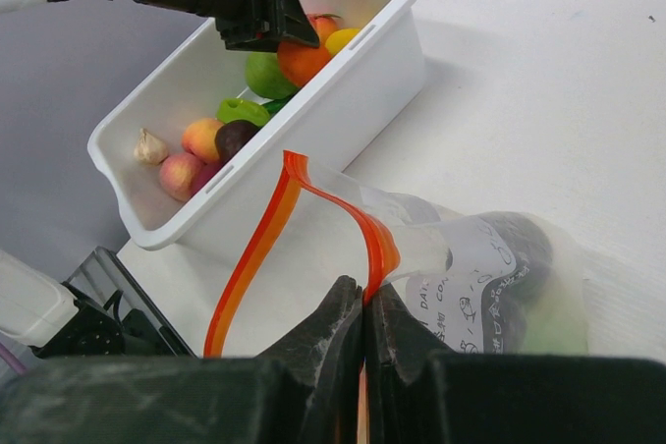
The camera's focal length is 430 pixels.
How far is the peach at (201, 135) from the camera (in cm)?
65.6
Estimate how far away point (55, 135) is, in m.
0.623
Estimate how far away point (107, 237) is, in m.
0.736
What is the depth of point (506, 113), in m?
0.498
